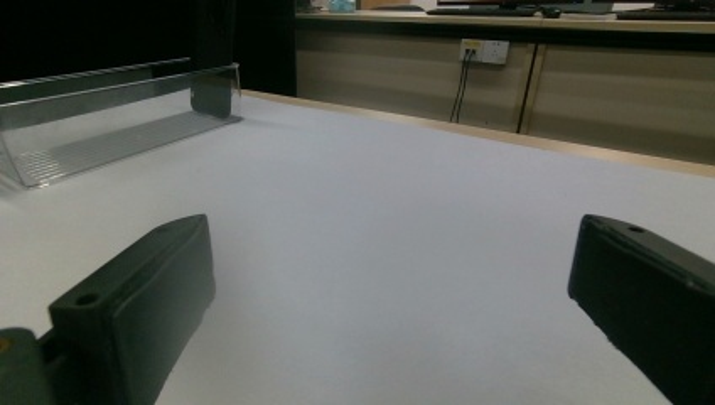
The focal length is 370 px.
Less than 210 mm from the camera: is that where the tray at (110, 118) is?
No.
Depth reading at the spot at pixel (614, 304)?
Estimated at 81 mm.
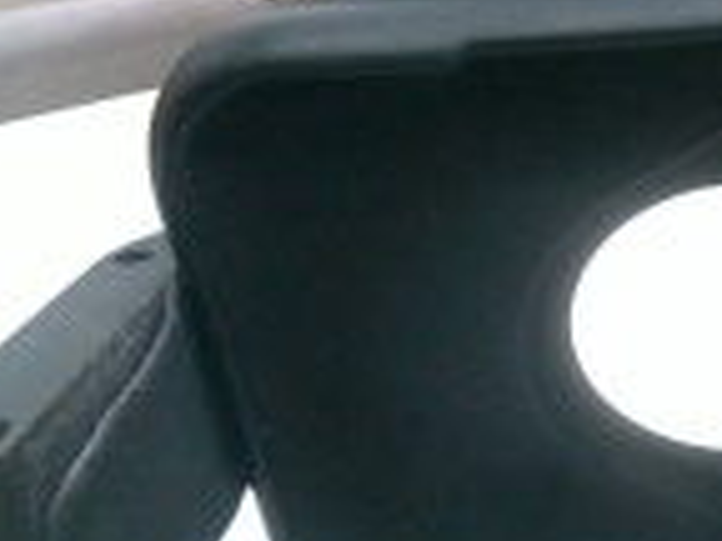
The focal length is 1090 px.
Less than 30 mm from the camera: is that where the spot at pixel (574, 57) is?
No.
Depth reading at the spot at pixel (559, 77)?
Estimated at 72 mm.
